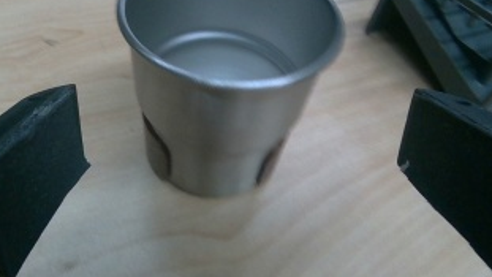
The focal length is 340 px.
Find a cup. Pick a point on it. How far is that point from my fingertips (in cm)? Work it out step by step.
Where the fingertips would meet: at (238, 113), depth ≈ 11.4 cm
Cup: at (233, 30), depth ≈ 16.7 cm
Ahead = object depth - fingertip depth = 16.7 - 11.4 = 5.3 cm
Right of the fingertips ≈ 0.2 cm
Down from the fingertips ≈ -3.6 cm
Distance = √(ahead² + right² + down²) = √(5.3² + 0.2² + (-3.6)²) = 6.4 cm
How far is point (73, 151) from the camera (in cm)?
8.4
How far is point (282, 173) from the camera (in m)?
0.172
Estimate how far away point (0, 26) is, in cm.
23.3
